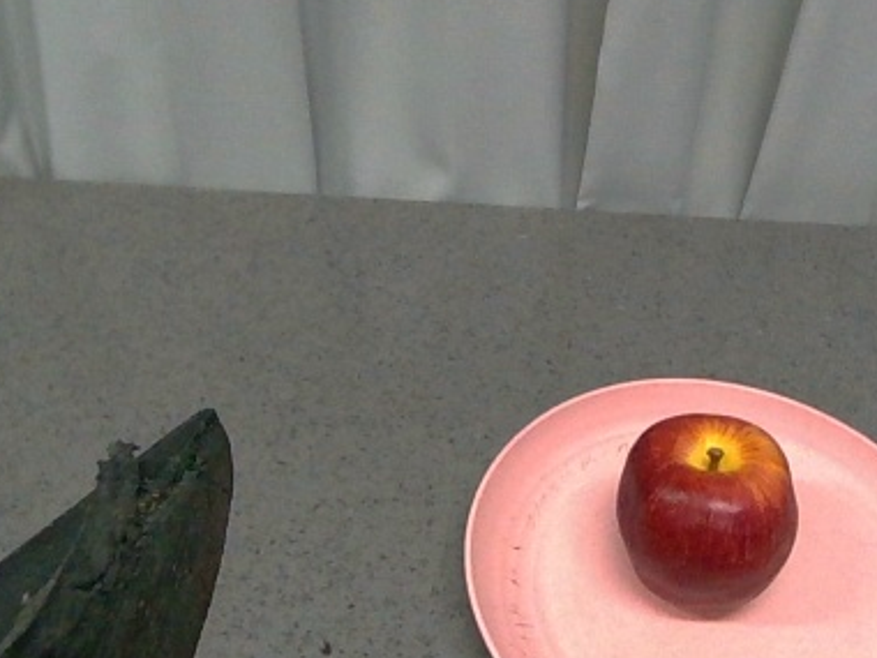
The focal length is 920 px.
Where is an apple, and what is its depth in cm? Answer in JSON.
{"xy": [702, 506], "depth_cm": 36.5}
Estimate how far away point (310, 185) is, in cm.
70.9
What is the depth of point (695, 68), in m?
0.641
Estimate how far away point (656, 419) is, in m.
0.486
